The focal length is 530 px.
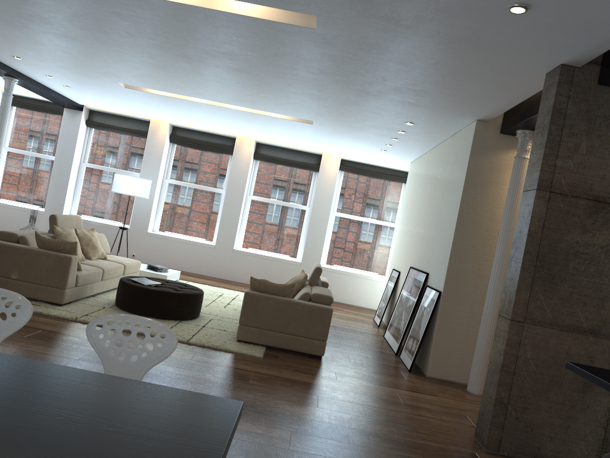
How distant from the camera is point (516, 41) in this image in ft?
12.3

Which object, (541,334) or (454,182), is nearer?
(541,334)

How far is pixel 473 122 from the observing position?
6.14 m

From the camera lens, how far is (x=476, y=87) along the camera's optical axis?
4.92m

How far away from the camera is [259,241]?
37.4ft

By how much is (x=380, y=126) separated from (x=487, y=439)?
15.0 feet

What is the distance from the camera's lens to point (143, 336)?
17.6 feet

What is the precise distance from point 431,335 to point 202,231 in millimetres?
6535

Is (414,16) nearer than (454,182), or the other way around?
(414,16)

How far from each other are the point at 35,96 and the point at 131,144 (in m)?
2.15

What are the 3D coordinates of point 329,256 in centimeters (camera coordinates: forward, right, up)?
(1139, 53, -60)

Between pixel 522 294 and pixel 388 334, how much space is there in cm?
392

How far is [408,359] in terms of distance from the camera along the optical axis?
6.33 m

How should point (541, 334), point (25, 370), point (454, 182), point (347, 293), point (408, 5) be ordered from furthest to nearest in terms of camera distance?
1. point (347, 293)
2. point (454, 182)
3. point (541, 334)
4. point (408, 5)
5. point (25, 370)

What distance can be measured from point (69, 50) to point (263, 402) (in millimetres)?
5036

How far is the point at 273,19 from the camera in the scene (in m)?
4.28

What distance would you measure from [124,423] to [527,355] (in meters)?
3.31

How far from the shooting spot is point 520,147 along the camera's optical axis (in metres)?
5.74

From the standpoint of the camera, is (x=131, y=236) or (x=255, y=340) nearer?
(x=255, y=340)

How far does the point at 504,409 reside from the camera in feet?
13.1

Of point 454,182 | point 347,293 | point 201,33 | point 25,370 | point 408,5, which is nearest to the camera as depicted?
point 25,370

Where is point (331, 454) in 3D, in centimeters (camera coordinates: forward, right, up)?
(343, 17, -146)

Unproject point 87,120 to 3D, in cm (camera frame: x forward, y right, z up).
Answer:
(1134, -467, 233)
